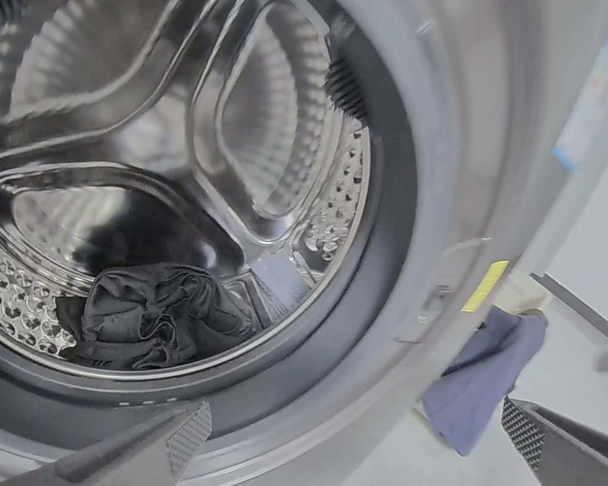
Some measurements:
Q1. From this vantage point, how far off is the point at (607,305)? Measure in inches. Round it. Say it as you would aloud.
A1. Fifty-eight inches.

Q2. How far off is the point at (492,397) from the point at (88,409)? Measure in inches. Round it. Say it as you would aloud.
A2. Twenty-five inches.

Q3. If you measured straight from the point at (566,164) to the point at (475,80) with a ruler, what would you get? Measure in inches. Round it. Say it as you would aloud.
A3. Six inches.

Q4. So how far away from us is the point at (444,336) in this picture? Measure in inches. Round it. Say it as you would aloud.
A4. Eleven inches.

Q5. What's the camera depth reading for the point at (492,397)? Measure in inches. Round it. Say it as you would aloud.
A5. Twenty inches.

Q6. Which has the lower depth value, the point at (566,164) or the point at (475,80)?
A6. The point at (475,80).

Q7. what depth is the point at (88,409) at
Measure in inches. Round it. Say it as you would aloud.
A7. Eight inches.

